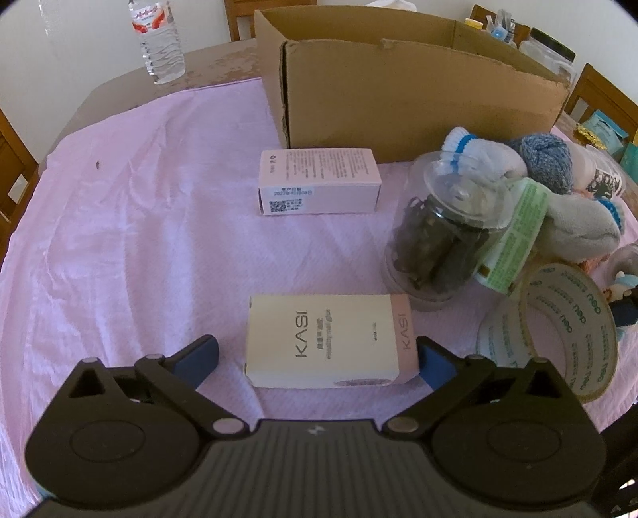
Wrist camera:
What's the extra depth of the surface at (130, 162) beyond the flat cream-and-pink carton printed KASI near (327, 347), in millimeters?
Answer:
110 mm
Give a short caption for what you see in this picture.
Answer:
Gripper over a cluttered cloth-covered table
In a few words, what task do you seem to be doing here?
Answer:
Possibly packing items into a cardboard box
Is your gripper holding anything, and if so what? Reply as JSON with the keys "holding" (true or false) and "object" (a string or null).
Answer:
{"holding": false, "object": null}
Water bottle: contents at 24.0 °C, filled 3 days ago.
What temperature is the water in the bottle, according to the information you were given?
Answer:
The water in the bottle is at 24.0 °C.
